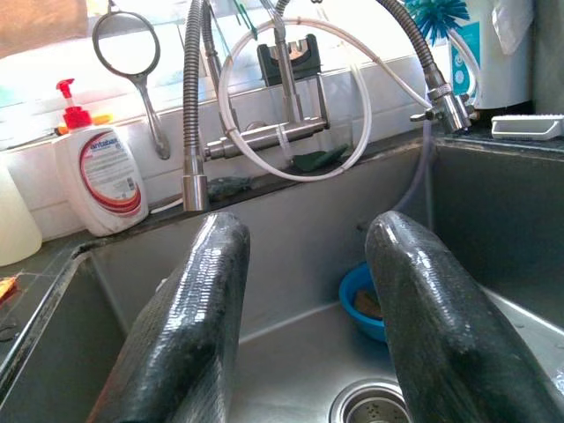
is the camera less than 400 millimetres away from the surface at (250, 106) no
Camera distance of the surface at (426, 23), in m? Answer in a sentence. From where the picture was taken, the surface at (426, 23) is about 0.386 metres away.
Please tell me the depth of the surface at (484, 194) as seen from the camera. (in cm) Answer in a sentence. From the viewpoint of this photo, the surface at (484, 194) is 47.5 centimetres away.
